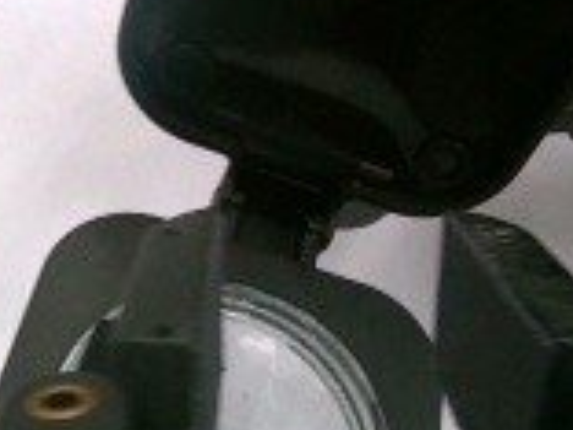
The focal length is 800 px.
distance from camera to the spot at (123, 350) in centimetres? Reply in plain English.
From the viewpoint of this photo, the spot at (123, 350) is 7.4 cm away.

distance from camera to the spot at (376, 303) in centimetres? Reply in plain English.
From the viewpoint of this photo, the spot at (376, 303) is 14.9 cm away.

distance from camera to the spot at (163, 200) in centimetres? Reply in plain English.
From the viewpoint of this photo, the spot at (163, 200) is 24.7 cm away.

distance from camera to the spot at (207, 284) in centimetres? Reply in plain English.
From the viewpoint of this photo, the spot at (207, 284) is 8.7 cm away.

